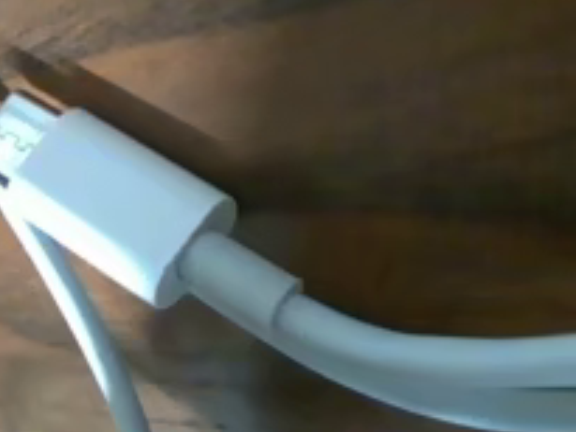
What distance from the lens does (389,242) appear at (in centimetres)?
6.5

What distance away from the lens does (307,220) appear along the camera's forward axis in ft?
0.224

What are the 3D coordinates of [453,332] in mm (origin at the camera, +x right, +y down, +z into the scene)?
(11, 8, 67)

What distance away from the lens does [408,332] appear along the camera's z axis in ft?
0.217

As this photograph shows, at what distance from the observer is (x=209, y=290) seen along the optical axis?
70mm

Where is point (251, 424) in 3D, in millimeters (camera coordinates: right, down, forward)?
(-4, 21, 92)

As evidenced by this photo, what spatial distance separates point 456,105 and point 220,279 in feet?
0.077

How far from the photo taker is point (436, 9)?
2.02 inches

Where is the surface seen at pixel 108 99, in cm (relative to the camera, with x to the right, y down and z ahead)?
(-1.5, -1.0, 7.4)

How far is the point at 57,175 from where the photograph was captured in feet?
0.235

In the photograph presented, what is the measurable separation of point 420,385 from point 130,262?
0.074 feet

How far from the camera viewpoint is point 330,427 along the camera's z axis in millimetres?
84

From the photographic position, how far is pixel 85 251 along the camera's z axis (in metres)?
0.072

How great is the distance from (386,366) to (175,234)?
0.059ft

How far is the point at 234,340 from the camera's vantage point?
8.5 cm

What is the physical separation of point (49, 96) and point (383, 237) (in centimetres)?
3.3

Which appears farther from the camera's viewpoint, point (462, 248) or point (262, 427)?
point (262, 427)

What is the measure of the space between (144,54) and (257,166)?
0.012 metres

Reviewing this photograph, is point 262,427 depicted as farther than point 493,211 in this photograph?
Yes

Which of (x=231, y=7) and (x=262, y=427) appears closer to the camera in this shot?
(x=231, y=7)

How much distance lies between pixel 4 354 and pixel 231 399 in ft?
0.160
